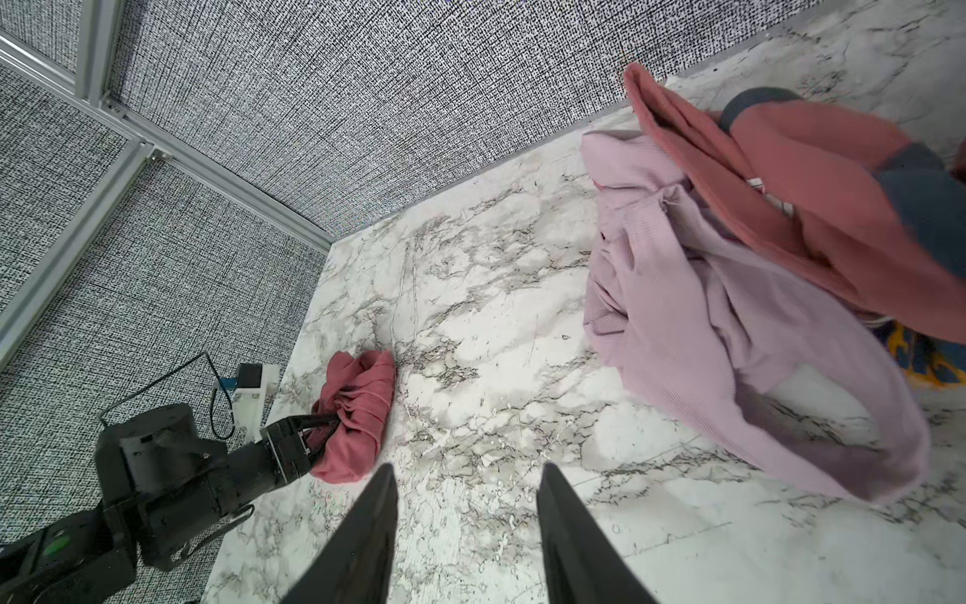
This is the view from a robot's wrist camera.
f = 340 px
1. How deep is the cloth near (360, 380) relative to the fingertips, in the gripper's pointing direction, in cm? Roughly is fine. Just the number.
31
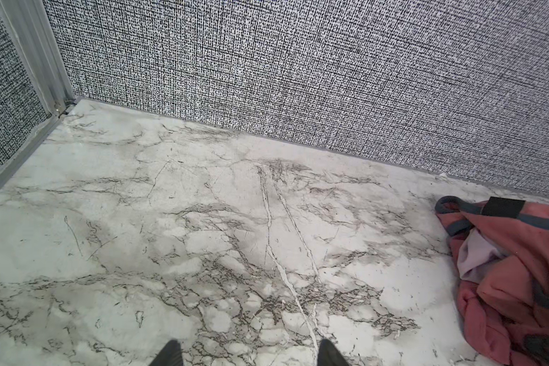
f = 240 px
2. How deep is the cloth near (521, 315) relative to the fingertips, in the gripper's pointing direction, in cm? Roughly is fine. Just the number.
16
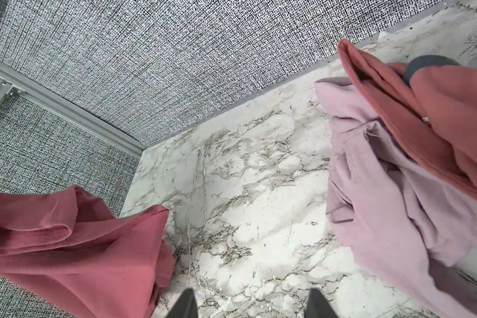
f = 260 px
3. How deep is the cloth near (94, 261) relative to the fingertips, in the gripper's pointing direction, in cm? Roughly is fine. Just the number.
18
